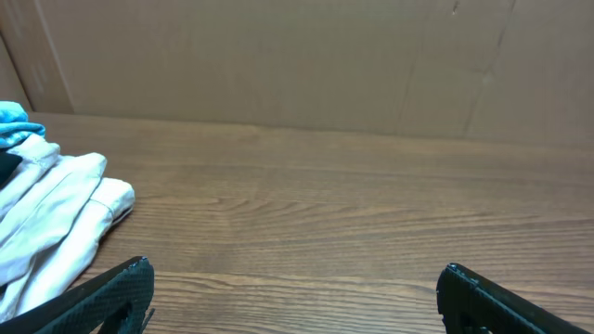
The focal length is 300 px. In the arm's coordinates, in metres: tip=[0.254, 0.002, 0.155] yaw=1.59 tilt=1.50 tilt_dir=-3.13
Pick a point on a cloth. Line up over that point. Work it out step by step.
Cloth: pixel (17, 129)
Where the gripper would land: below the image
Gap right in the image ≈ -0.277 m
Gap up in the image ≈ 0.214 m
Image right, in the arm's axes = (cos(yaw), sin(yaw)) = (cos(1.59), sin(1.59)) = (-0.019, 1.000)
Image up, in the arm's axes = (-sin(yaw), cos(yaw)) = (-1.000, -0.019)
Move = gap right × image right + gap up × image up = -0.277 × (-0.019, 1.000) + 0.214 × (-1.000, -0.019) = (-0.209, -0.281) m
Target = tip + move = (0.254, 0.002) + (-0.209, -0.281) = (0.045, -0.279) m
Distance to move = √((-0.209)² + (-0.281)²) = 0.350 m
Already lined up (within 0.02 m)? 0.350 ≥ 0.02, so no
